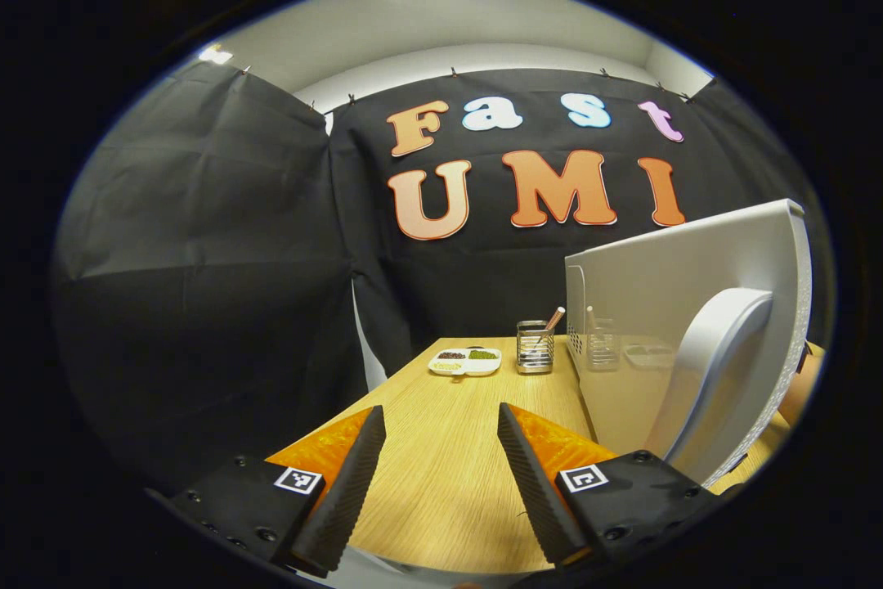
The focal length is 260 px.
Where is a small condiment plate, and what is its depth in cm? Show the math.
Pixel: (474, 366)
Opposite edges: (429, 361), (500, 361)
Size in pixels = 500 - 429 = 71 px
True size ≈ 16.4 cm
Depth = focal length · true size / size in pixels = 260 · 16.4 / 71 = 60.1 cm
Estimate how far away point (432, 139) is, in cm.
84.4
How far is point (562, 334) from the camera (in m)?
0.80
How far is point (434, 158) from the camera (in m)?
0.85
